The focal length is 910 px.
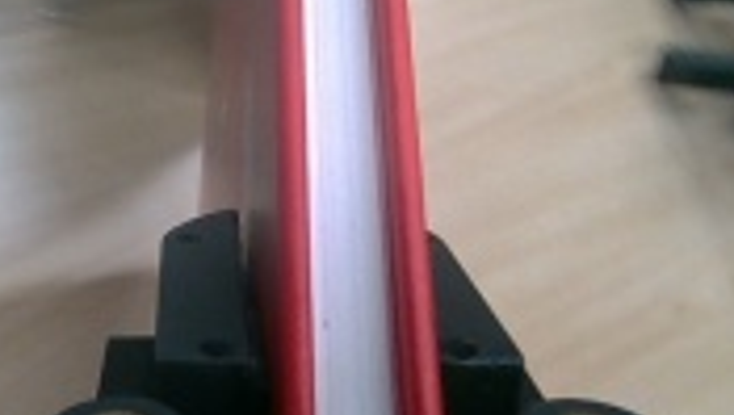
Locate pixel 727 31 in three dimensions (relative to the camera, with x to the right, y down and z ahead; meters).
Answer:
(0.199, -0.098, 0.566)

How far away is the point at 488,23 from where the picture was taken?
1.531 ft

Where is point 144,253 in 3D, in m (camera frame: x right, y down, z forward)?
(-0.086, 0.018, 0.342)

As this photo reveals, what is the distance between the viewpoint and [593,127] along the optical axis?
0.490 m

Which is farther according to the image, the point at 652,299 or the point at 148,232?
the point at 652,299

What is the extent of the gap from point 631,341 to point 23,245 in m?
0.301

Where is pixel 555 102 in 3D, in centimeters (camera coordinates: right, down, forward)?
(9.0, -5.1, 48.0)

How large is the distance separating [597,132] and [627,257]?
0.065 meters

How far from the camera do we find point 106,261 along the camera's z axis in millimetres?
333

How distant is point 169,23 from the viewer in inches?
14.59

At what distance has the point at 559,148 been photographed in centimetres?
47.5

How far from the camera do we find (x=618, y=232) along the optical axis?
1.587ft

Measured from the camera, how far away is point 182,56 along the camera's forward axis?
1.215 feet

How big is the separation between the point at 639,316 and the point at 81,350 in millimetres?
285

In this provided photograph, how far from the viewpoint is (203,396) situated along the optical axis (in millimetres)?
79

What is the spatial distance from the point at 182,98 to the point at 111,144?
0.038 meters

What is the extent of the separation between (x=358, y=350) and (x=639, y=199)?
44.2cm

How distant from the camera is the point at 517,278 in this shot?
1.449ft

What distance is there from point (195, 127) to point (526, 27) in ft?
0.636
